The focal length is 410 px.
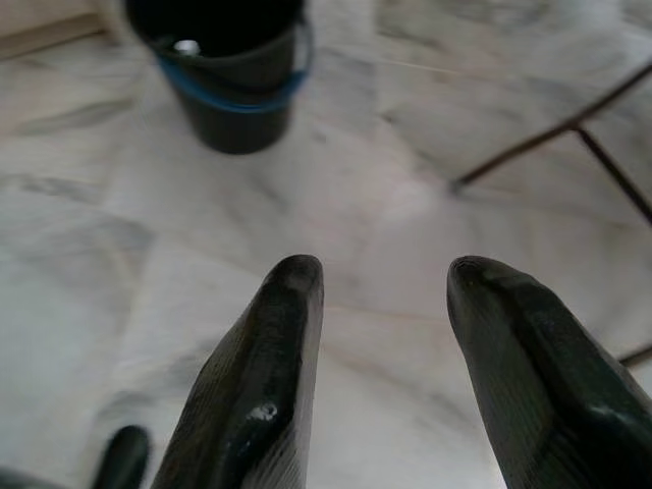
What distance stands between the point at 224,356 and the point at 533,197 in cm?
95.2

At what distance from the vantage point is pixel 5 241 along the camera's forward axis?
2.679 feet

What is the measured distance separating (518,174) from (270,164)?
0.54m

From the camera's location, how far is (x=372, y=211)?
33.74 inches

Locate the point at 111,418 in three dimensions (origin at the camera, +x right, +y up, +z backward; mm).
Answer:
(-353, -293, -671)

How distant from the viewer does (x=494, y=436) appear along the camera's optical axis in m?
0.08

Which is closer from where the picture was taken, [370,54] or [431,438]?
[431,438]

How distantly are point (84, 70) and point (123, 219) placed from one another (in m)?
0.39

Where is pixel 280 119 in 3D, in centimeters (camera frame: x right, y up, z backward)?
(-9.3, 23.8, -82.0)

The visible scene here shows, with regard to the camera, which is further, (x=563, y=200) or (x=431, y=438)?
(x=563, y=200)

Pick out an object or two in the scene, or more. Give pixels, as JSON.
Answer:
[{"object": "bucket", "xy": [228, 88]}]

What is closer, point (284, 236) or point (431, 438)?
point (431, 438)

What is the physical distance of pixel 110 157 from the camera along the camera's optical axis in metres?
0.87

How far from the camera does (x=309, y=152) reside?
2.959ft

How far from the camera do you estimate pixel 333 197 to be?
0.87 m

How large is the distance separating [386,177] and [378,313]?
0.29 meters

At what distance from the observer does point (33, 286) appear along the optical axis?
0.80m

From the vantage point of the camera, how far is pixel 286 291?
7.0 cm
